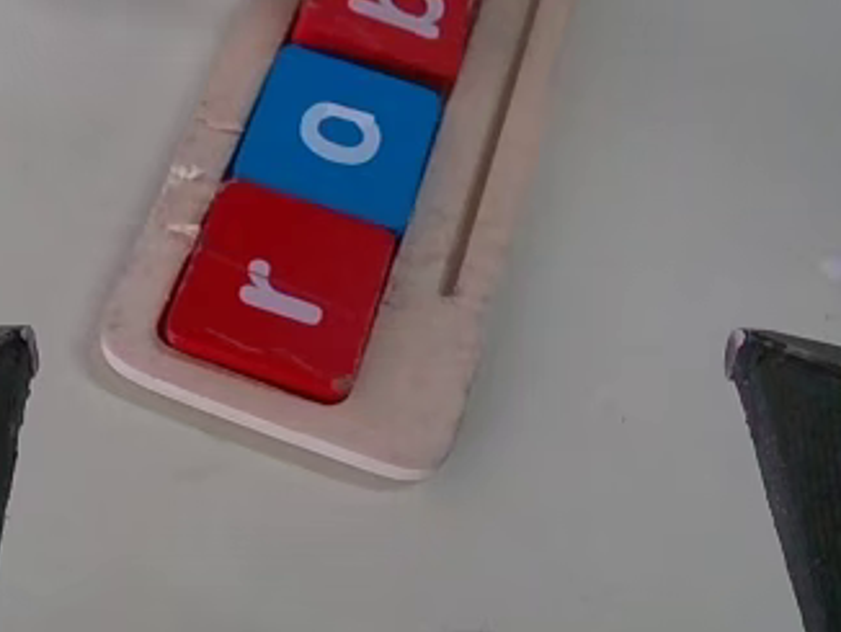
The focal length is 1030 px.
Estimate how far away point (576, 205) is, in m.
0.182
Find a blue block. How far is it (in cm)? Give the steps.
Location: (339, 132)
Edge pixels: (257, 106), (425, 165)
Size in the image = √((425 − 257)² + (165 − 106)²) = 178 px
True size ≈ 3.0 cm
Depth = focal length × true size ÷ size in the image = 1030 × 3.0 ÷ 178 = 17.4 cm
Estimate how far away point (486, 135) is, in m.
0.181
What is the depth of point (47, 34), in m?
0.184
